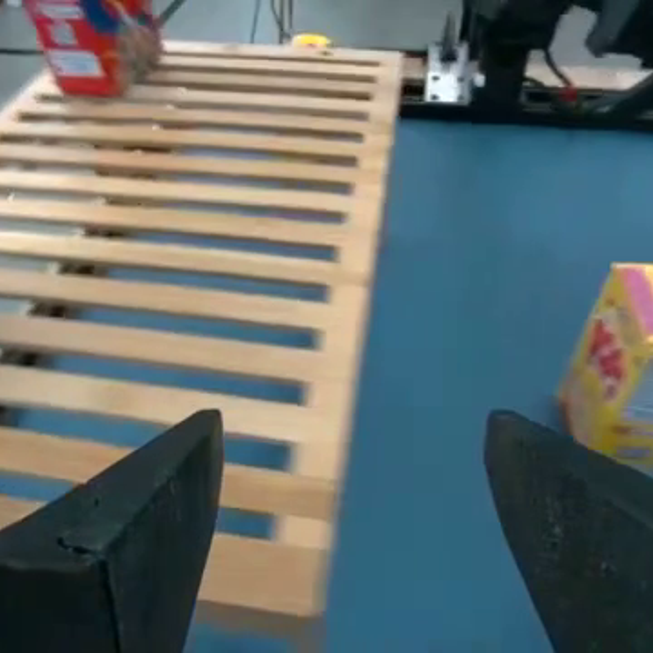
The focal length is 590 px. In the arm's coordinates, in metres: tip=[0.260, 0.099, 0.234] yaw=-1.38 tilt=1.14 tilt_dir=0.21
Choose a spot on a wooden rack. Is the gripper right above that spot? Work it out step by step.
Wooden rack: pixel (234, 155)
Spot straight below the gripper: (352, 600)
Offset right in the picture ≈ -0.054 m
Offset up in the picture ≈ 0.250 m
Picture right, in the arm's axes = (cos(yaw), sin(yaw)) = (cos(-1.38), sin(-1.38)) = (0.190, -0.982)
Picture up, in the arm's axes = (-sin(yaw), cos(yaw)) = (0.982, 0.190)
Move = offset right · picture right + offset up · picture up = -0.054 · (0.190, -0.982) + 0.250 · (0.982, 0.190) = (0.235, 0.101) m
New position = tip + move = (0.260, 0.099) + (0.235, 0.101) = (0.495, 0.200) m
Length of the move = √(0.235² + 0.101²) = 0.256 m
Lined up (within 0.02 m)? 0.256 ≥ 0.02, so no
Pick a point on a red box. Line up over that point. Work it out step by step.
Red box: pixel (98, 35)
Spot straight below the gripper: (352, 600)
Offset right in the picture ≈ -0.137 m
Offset up in the picture ≈ 0.316 m
Picture right, in the arm's axes = (cos(yaw), sin(yaw)) = (cos(-1.38), sin(-1.38)) = (0.190, -0.982)
Picture up, in the arm's axes = (-sin(yaw), cos(yaw)) = (0.982, 0.190)
Move = offset right · picture right + offset up · picture up = -0.137 · (0.190, -0.982) + 0.316 · (0.982, 0.190) = (0.284, 0.195) m
New position = tip + move = (0.260, 0.099) + (0.284, 0.195) = (0.544, 0.294) m
Length of the move = √(0.284² + 0.195²) = 0.345 m
Lined up before moving (within 0.02 m)? 0.345 ≥ 0.02, so no
